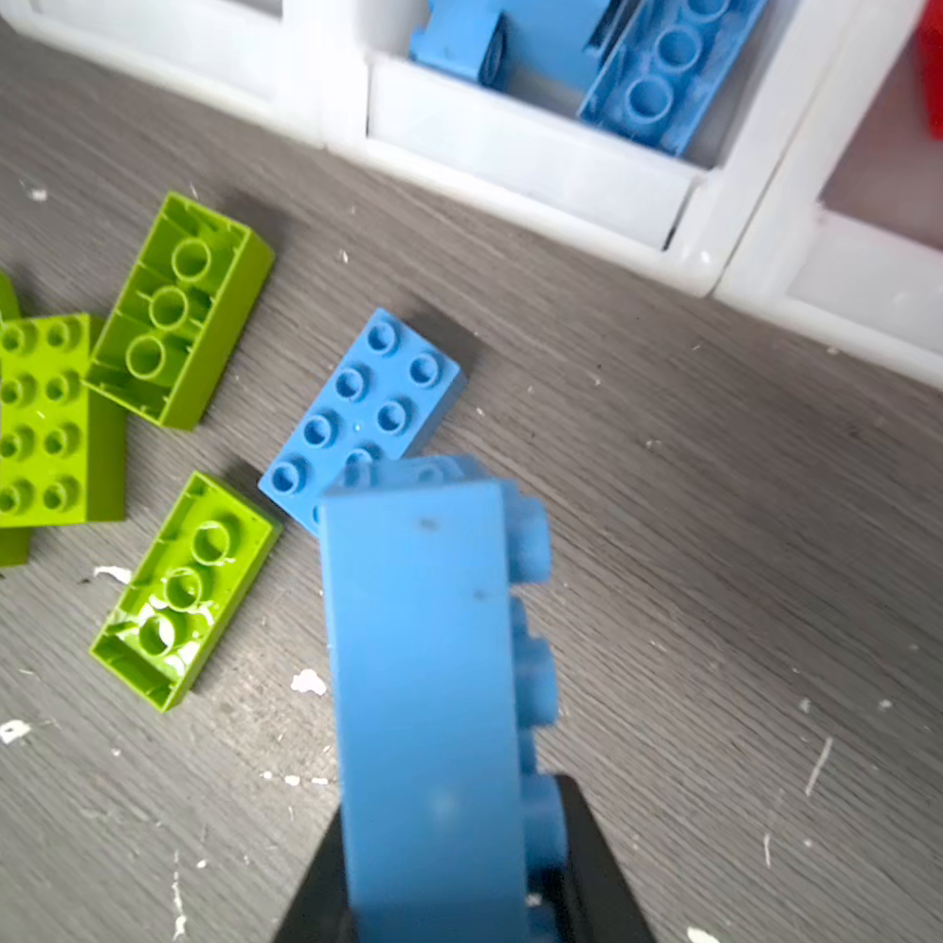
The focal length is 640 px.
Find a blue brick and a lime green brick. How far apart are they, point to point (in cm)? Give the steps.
Blue brick: pixel (670, 63), depth ≈ 18.5 cm
Lime green brick: pixel (203, 261), depth ≈ 21.0 cm
Gap across the image ≈ 15.3 cm
Depth gap = 21.0 - 18.5 = 2.5 cm
Distance = √(gap across the image² + depth gap²) = √(15.3² + 2.5²) = 15.5 cm
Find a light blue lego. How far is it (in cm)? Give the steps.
Pixel: (386, 399)
Edge pixels: (299, 520), (425, 341)
Size in the image = √((425 - 299)² + (520 - 341)²) = 219 px
Real size ≈ 6.2 cm
Distance = focal length × real size / size in the image = 640 × 6.2 / 219 = 18.1 cm
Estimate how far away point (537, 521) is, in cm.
7.0
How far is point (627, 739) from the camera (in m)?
0.190
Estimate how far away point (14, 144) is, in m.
0.240
